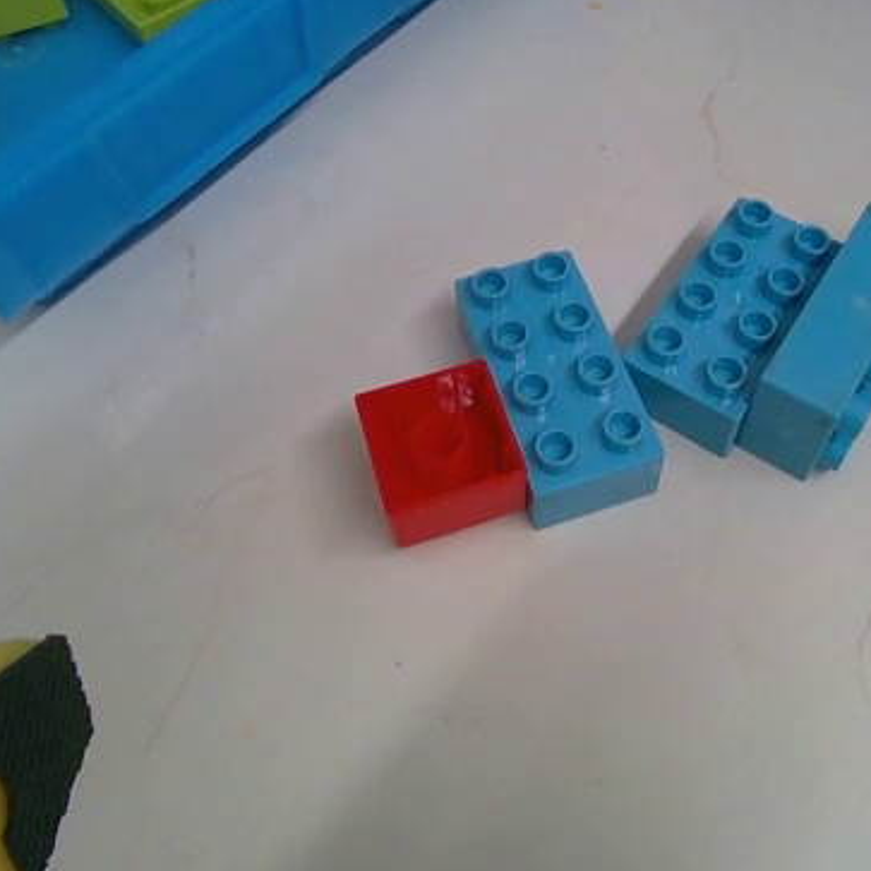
If you stood in front of the camera facing into its lens, which hand would be on the side of the light blue lego at x=831, y=365: right or left?
A. left
B. right
A
Suppose the image is mirrored across its vertical midline. Is the small blue brick at x=586, y=433 then right or left of centre?
A. right
B. left
B
After rotating this photo by 180 degrees, is the small blue brick at x=586, y=433 to the right or left of the red lego at x=447, y=461?
A. left
B. right
A
If the red lego at x=447, y=461 tows the light blue lego at x=831, y=365 behind it, which way is the pair heading in the image, left or right?
A. left
B. right
A
